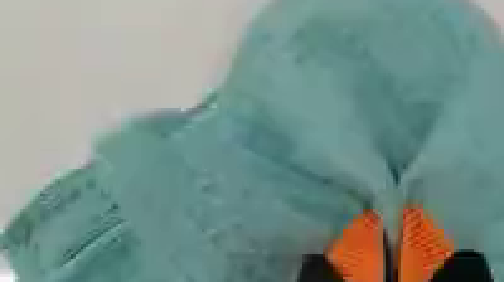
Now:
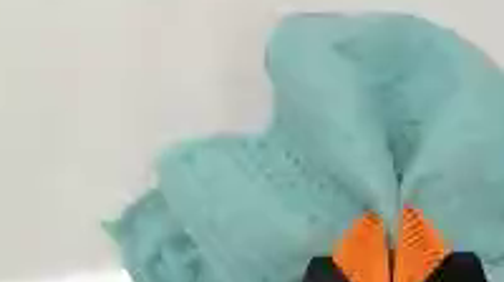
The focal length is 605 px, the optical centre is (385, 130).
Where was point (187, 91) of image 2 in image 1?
[137, 57]
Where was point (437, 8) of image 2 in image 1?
out of view
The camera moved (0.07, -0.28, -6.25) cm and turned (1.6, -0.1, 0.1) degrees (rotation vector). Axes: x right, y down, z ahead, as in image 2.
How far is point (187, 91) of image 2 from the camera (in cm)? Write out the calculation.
Same point in image 1: (137, 57)
Lens distortion: small
With the camera's turn undone = (137, 57) rotated by (-1.6, 0.1, -0.1) degrees = (139, 75)
Parallax in x = 139 - 187 = -48 px
Pixels from centre = 139 - 385 = -246 px
Depth = (focal length × move right - pixels from centre × move ahead) / parallax = (605 × 0.07 - (-246) × (-6.25)) / (-48) = (42.35 - 1537.5) / (-48) = -1495.15 / (-48) = 31.1 cm
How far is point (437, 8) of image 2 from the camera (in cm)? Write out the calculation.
Same point in image 1: out of view, so can't triangulate
Depth ≈ 33.0 cm
